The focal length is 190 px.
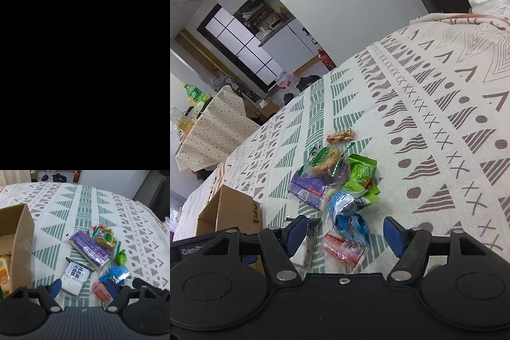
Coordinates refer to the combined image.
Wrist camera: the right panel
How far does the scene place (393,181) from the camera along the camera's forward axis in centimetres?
23.8

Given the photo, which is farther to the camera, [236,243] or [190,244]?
[190,244]

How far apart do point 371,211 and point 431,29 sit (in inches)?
18.21

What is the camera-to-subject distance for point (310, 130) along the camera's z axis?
462 mm

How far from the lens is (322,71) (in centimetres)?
202.4

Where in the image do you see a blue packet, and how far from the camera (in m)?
[351,228], 0.202 m

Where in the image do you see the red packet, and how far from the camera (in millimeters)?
(342,248), 213 millimeters

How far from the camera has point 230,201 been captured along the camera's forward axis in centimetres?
32.0

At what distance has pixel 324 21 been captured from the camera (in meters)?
1.196

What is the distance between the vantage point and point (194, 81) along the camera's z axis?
4.607ft

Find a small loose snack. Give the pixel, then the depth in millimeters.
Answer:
[340,136], 342 millimeters

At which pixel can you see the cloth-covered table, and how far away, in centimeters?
[456,117], 22.3 centimeters

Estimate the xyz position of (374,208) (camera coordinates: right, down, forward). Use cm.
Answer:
(4.2, 4.7, 23.4)

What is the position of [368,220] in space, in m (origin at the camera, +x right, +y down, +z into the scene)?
(0.035, 0.061, 0.229)

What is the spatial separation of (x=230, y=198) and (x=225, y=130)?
77.1cm

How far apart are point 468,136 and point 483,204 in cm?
8.9

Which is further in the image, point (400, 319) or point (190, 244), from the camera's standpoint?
point (190, 244)

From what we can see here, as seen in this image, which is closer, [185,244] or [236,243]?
[236,243]

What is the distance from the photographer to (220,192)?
316 mm

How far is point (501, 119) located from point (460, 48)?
0.656ft

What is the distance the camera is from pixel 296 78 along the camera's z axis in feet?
8.015

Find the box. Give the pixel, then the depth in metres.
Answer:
(231, 209), 0.310 metres
